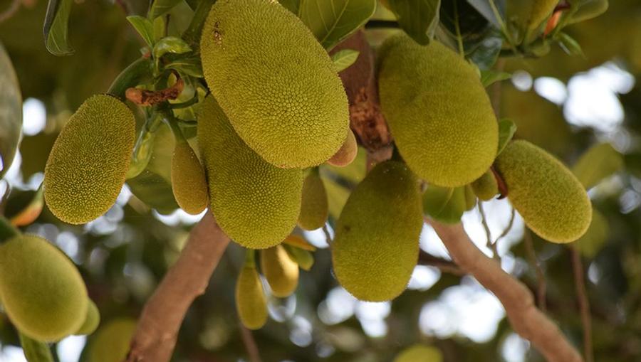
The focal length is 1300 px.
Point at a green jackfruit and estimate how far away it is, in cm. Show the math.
Location: (246, 185)
Edges: (199, 109), (280, 240)
Apparent span = √((280 - 199)² + (240 - 109)²) = 154 px
Real span ≈ 26.2 cm
Depth = focal length × real span / apparent span = 1300 × 26.2 / 154 = 221.2 cm
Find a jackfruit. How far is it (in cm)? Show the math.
Location: (437, 111)
Edges: (396, 35), (471, 181)
Apparent span = √((471 - 396)² + (181 - 35)²) = 164 px
Real span ≈ 30.3 cm
Depth = focal length × real span / apparent span = 1300 × 30.3 / 164 = 240.2 cm
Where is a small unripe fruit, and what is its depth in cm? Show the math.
Location: (379, 233)
Edges: (365, 300), (395, 162)
Apparent span = √((395 - 365)² + (300 - 162)²) = 141 px
Real span ≈ 26.6 cm
Depth = focal length × real span / apparent span = 1300 × 26.6 / 141 = 245.2 cm
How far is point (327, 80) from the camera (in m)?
2.066
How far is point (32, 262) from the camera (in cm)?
279.7
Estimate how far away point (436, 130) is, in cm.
237.2
